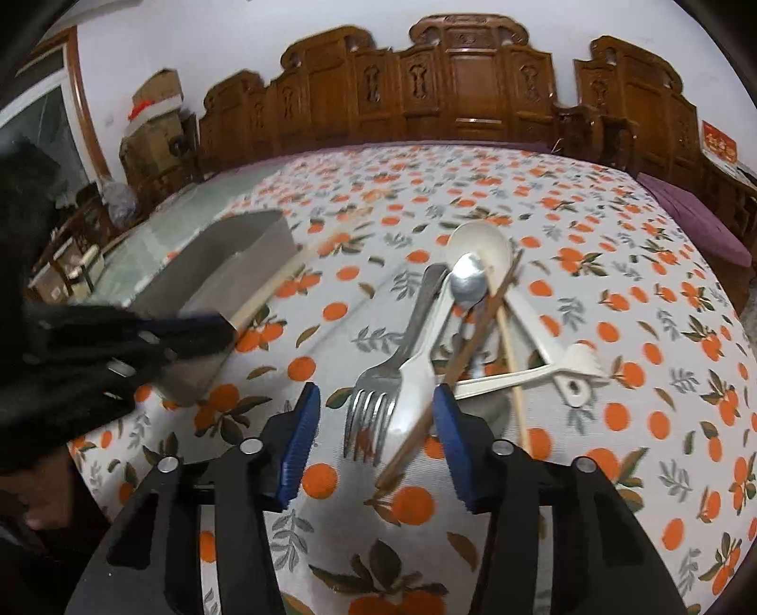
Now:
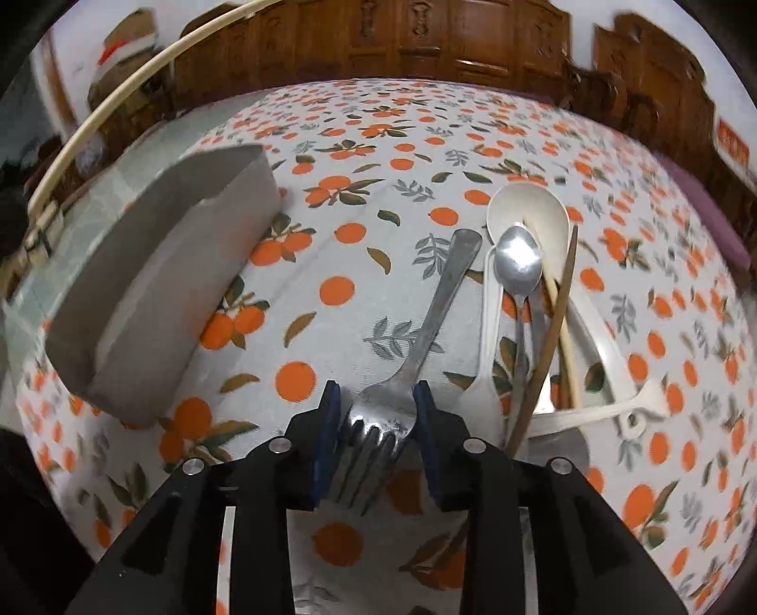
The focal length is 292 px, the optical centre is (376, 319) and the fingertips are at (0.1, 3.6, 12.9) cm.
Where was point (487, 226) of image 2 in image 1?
[446, 259]
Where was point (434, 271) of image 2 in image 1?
[405, 294]
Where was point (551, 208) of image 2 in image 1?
[497, 239]
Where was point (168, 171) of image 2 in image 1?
[205, 230]
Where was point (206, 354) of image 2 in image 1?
[239, 355]
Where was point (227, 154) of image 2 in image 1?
[255, 217]
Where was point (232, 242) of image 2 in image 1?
[261, 282]
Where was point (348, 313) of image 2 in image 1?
[342, 325]
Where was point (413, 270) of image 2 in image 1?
[390, 295]
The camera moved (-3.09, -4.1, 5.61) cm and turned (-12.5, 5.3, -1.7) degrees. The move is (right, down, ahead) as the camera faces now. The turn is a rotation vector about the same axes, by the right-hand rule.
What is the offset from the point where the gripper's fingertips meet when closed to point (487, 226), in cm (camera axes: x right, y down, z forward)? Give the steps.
In image 1: (446, 259)
Lens distortion: too large to triangulate
Estimated depth ≈ 17.4 cm
Right of the camera ≈ 7.2 cm
Down from the camera ≈ -6.0 cm
From the fingertips = (right, down, depth) − fingertips = (7.2, -6.0, 17.4) − (0.1, 3.6, 12.9) = (7.1, -9.6, 4.5) cm
Is that point where the fingertips would close? no
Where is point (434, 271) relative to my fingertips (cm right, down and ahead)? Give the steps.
In image 1: (405, 294)
Lens distortion: small
Corrected for the turn = (405, 294) rotated by (12.5, -5.3, 1.7) degrees = (380, 228)
Shift in x = 380 − 434 = -54 px
Pixels from centre = 380 − 376 = 4 px
Depth = (focal length × move right − pixels from centre × move ahead) ÷ shift = (292 × (-3.09) − 4 × 5.61) ÷ (-54) = (-902.28 − 22.44) ÷ (-54) = -924.72 ÷ (-54) = 17.1 cm
Right of the camera = (x − centre x) × depth ÷ focal length = (434 − 376) × 17.1 ÷ 292 = 3.4 cm
Down from the camera = (y − centre y) × depth ÷ focal length = (271 − 319) × 17.1 ÷ 292 = -2.8 cm
From the fingertips = (right, down, depth) − fingertips = (3.4, -2.8, 17.1) − (0.1, 3.6, 12.9) = (3.3, -6.4, 4.2) cm
Is that point where the fingertips would close? no
